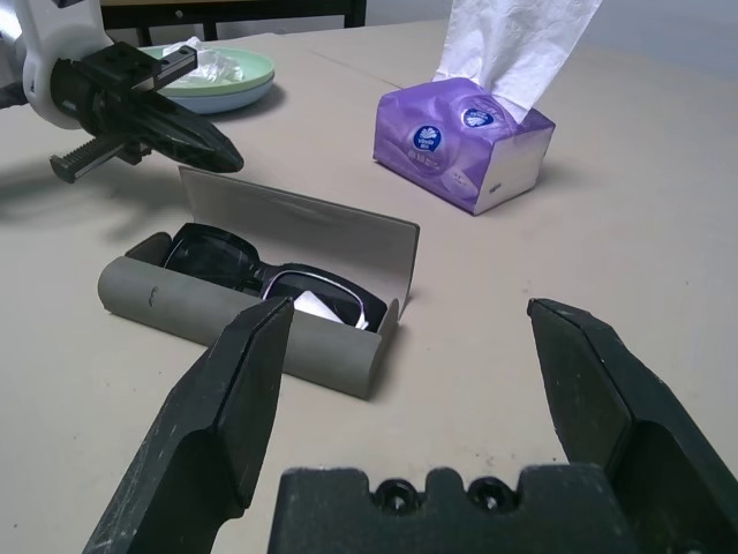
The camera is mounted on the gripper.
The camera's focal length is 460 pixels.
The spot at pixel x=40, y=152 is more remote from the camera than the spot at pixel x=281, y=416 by 176 millimetres.
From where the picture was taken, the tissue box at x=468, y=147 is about 345 millimetres away.
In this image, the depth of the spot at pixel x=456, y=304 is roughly 280 millimetres.
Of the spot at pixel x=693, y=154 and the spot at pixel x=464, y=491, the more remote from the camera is the spot at pixel x=693, y=154.
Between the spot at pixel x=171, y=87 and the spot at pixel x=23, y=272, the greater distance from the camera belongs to the spot at pixel x=171, y=87.
